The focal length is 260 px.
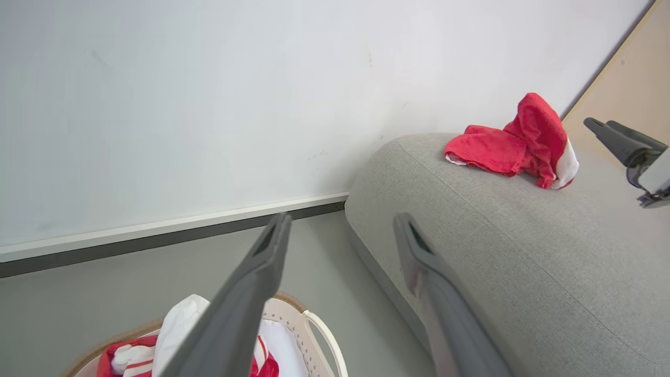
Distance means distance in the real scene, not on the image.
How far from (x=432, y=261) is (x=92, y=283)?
62.5 cm

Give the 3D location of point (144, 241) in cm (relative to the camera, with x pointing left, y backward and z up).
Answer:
(39.7, -52.1, -8.8)

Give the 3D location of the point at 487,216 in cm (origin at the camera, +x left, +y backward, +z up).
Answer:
(-23.8, -39.8, -2.7)

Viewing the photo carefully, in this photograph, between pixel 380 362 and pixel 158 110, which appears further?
pixel 380 362

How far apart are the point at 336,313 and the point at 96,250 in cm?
49.6

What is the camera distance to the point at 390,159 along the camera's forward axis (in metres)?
0.523

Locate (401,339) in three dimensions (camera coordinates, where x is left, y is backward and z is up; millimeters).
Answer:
(-145, -554, -307)

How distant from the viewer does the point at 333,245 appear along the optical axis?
0.708 m

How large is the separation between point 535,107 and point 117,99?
25.29 inches

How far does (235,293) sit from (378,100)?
616 millimetres

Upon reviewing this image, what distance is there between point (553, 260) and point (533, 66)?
2.753 feet

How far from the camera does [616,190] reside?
53.3cm

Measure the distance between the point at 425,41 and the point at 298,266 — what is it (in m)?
0.599

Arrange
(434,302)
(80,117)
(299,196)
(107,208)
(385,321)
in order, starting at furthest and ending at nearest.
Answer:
1. (299,196)
2. (385,321)
3. (107,208)
4. (80,117)
5. (434,302)

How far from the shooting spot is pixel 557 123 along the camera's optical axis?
0.408 m

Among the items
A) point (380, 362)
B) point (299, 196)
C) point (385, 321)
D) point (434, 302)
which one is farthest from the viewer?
point (299, 196)

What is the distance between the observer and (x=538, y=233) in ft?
1.217

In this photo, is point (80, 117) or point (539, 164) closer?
point (80, 117)

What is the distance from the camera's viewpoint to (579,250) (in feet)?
1.168

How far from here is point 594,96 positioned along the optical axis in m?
1.106

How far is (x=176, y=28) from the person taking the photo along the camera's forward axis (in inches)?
13.21

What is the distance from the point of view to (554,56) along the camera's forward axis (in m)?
0.888
